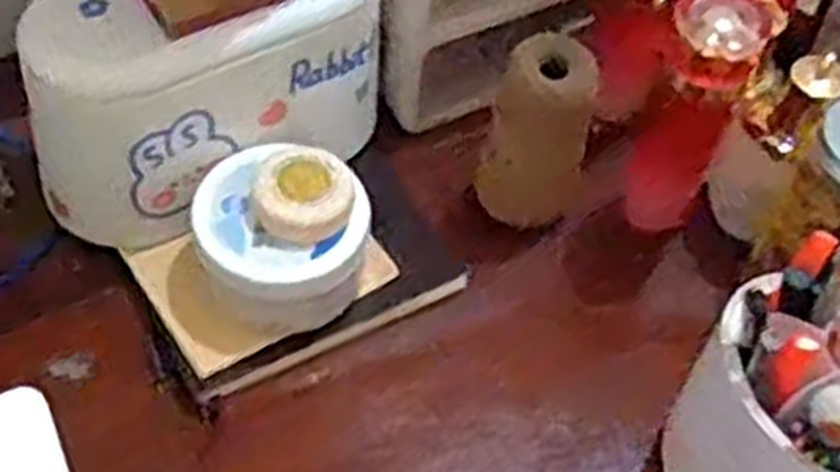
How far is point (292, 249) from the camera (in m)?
0.599
